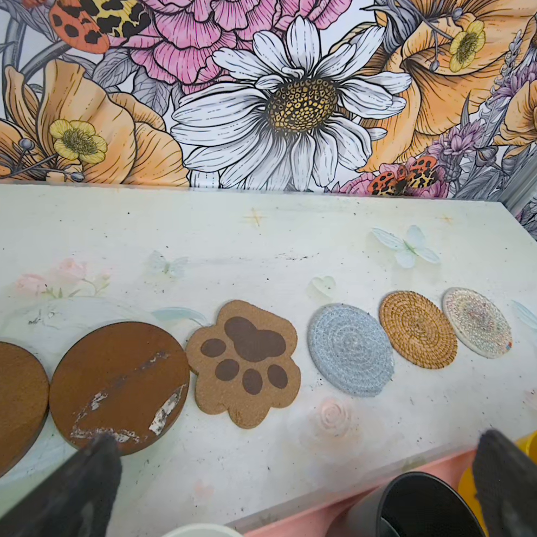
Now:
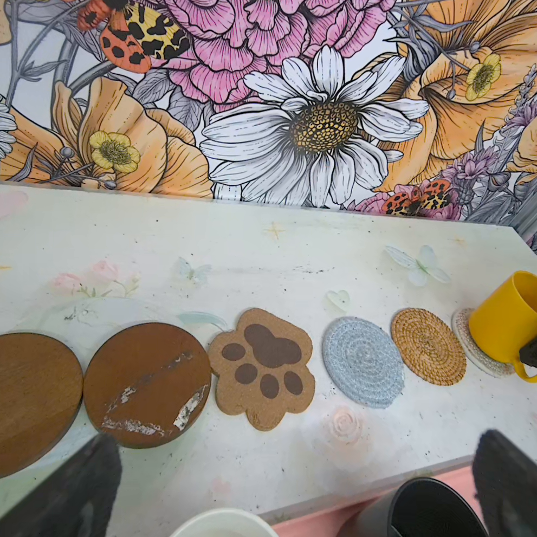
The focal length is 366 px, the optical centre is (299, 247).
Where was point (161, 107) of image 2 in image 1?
[125, 90]
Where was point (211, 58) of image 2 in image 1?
[175, 35]
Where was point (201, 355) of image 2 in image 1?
[179, 353]
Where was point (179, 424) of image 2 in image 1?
[155, 428]
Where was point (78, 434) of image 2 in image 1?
[45, 447]
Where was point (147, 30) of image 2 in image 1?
[101, 5]
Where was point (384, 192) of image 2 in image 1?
[369, 172]
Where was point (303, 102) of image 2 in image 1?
[278, 79]
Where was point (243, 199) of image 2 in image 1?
[221, 186]
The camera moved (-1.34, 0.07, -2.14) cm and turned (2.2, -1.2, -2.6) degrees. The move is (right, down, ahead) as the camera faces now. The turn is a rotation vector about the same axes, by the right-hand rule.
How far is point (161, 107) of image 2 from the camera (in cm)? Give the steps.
In image 1: (125, 90)
Lens distortion: small, but non-square pixels can throw off triangulation
Depth ≈ 45.8 cm
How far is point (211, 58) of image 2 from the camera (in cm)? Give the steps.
In image 1: (175, 35)
Lens distortion: small, but non-square pixels can throw off triangulation
Depth ≈ 43.4 cm
